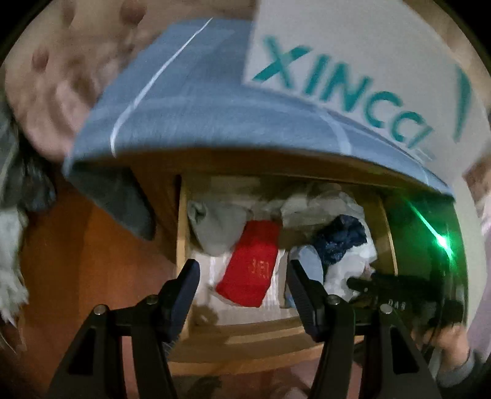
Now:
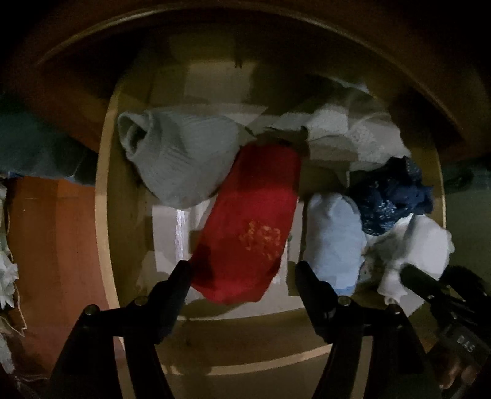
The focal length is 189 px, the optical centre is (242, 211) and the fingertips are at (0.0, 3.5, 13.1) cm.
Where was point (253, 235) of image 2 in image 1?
[255, 265]
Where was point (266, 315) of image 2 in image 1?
[264, 321]
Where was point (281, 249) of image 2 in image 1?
[270, 274]
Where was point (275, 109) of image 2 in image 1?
[265, 198]
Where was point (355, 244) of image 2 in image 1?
[315, 271]
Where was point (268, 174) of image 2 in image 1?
[261, 235]
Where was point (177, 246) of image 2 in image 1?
[210, 277]
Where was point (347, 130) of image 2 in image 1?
[306, 207]
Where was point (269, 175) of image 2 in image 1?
[262, 235]
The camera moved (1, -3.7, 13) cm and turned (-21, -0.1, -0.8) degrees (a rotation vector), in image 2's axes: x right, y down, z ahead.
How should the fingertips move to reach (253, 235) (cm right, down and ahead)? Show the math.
Match in image 1: (255, 265)
Lens distortion: too large to triangulate
Estimated depth ~ 13.2 cm
Right of the camera = (x - centre x) * depth / focal length = (253 - 242) * 13.2 / 189 = 0.8 cm
Down from the camera = (y - centre y) * depth / focal length = (235 - 211) * 13.2 / 189 = 1.7 cm
Offset = (right, down, depth) - fingertips = (0.8, 1.7, 13.2) - (0.0, 3.5, 13.1) = (0.8, -1.8, 0.1) cm
Between the fingers? maybe
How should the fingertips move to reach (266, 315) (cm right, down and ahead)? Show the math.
Match in image 1: (264, 321)
Lens distortion: too large to triangulate
Estimated depth ~ 16.9 cm
Right of the camera ~ 2.4 cm
Down from the camera ~ 10.5 cm
Offset = (right, down, depth) - fingertips = (2.4, 10.5, 16.9) - (0.0, 3.5, 13.1) = (2.4, 7.0, 3.8) cm
Between the fingers? no
